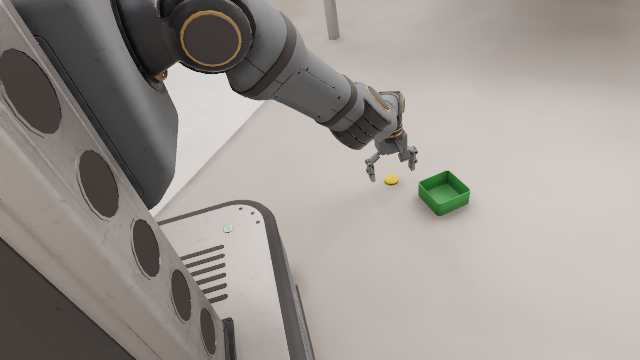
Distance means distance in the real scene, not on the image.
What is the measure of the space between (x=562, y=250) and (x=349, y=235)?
494 mm

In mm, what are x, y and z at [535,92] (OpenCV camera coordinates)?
(758, -308, 1346)

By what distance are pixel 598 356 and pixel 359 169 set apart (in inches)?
28.32

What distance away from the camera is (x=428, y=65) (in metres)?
1.612

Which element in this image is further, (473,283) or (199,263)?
(473,283)

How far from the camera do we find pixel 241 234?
0.730 m

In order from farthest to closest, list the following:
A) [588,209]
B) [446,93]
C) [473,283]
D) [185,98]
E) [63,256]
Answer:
[185,98] → [446,93] → [588,209] → [473,283] → [63,256]

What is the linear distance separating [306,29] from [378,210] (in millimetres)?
1443

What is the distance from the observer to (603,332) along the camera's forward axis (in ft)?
2.400

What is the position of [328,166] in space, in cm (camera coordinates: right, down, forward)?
(2.7, -4.3, 122.6)

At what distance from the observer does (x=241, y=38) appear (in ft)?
1.340

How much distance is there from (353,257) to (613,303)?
1.775ft

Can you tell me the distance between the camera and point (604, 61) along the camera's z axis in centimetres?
142.2

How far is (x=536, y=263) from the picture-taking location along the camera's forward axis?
0.860 m

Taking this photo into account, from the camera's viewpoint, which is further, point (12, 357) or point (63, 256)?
point (12, 357)

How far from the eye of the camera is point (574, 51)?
1509mm

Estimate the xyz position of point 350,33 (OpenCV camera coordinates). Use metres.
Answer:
(0.159, -0.764, 1.996)

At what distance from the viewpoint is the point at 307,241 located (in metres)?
1.012

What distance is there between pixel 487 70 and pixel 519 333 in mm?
1084

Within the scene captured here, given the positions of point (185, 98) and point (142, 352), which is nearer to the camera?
point (142, 352)

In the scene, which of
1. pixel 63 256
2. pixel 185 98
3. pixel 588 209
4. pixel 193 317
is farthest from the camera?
pixel 185 98

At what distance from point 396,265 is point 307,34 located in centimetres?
155.3

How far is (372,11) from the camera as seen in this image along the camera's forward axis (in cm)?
218.0
